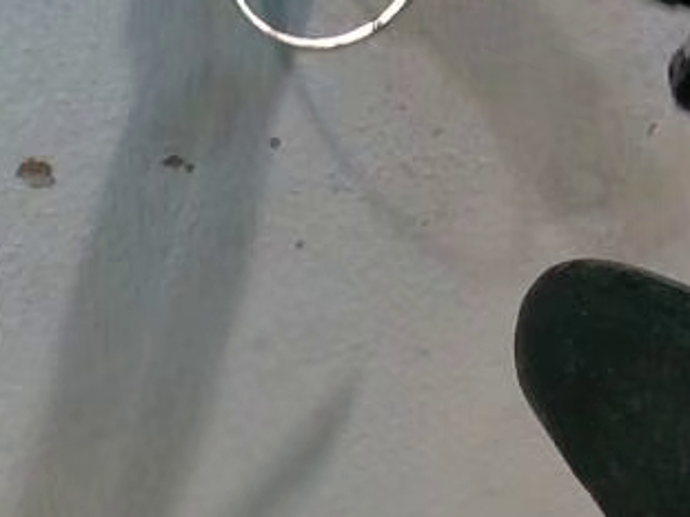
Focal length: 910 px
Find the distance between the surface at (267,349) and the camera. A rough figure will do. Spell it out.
Twenty-six centimetres
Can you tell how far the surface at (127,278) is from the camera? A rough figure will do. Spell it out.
Twenty-two centimetres
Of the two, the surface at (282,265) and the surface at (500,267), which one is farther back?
The surface at (500,267)
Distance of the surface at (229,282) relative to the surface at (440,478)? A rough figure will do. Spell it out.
Fourteen centimetres
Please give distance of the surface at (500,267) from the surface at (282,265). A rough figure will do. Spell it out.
Eight centimetres
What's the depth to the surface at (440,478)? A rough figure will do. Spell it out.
Thirty-four centimetres
